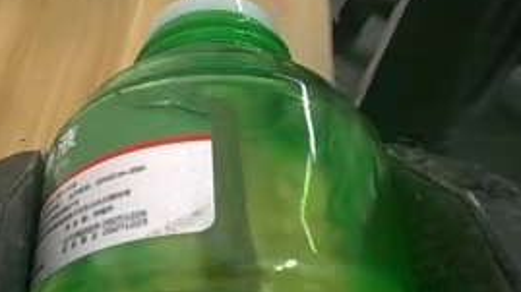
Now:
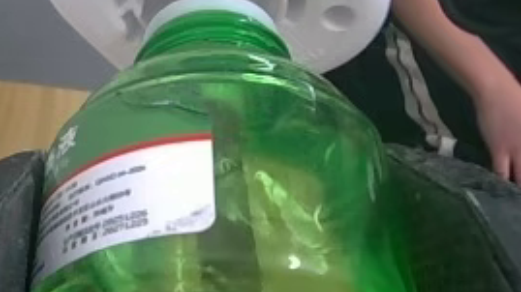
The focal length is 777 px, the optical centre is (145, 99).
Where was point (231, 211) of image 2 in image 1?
moved
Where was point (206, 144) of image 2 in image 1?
moved
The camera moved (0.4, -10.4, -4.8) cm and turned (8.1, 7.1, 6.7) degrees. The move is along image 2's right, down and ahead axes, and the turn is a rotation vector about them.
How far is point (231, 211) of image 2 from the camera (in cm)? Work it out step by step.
Same point in image 1: it moved, so can't triangulate
Depth ≈ 7.3 cm
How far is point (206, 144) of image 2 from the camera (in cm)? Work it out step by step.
Same point in image 1: it moved, so can't triangulate
Depth ≈ 7.8 cm
